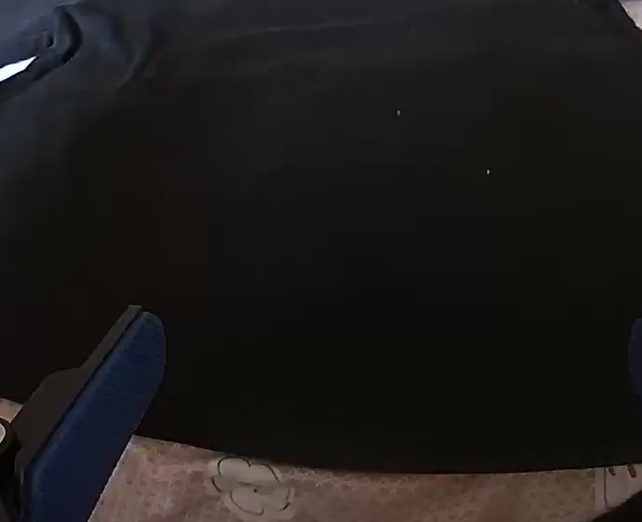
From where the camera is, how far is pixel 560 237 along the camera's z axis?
192 millimetres

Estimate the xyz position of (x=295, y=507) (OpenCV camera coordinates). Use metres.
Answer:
(-0.011, 0.084, 0.181)

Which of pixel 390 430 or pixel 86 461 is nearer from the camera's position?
pixel 86 461

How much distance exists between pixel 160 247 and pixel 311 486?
115mm

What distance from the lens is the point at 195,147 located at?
27.2cm

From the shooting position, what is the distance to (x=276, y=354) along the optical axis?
0.20 m

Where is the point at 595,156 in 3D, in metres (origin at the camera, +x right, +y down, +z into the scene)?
(0.109, -0.039, 0.206)

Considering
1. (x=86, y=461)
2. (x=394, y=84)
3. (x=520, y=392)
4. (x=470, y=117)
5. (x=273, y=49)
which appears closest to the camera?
(x=86, y=461)

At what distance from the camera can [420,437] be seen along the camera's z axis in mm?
177

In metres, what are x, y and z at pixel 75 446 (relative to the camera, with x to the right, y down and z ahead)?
(-0.039, 0.030, 0.081)

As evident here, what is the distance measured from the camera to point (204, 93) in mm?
302

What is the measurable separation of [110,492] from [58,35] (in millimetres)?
336

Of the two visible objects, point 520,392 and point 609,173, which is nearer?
point 520,392

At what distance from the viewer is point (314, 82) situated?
0.29m

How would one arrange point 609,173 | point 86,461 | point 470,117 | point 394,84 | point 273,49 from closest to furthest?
point 86,461 → point 609,173 → point 470,117 → point 394,84 → point 273,49

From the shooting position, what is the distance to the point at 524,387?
173mm

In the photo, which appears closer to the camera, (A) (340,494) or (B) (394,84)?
(A) (340,494)

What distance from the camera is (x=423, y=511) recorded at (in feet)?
0.56

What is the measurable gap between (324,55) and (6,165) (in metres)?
0.20

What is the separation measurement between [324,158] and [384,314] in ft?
0.27

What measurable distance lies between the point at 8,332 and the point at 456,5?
30.0 centimetres

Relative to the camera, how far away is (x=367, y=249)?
213 mm
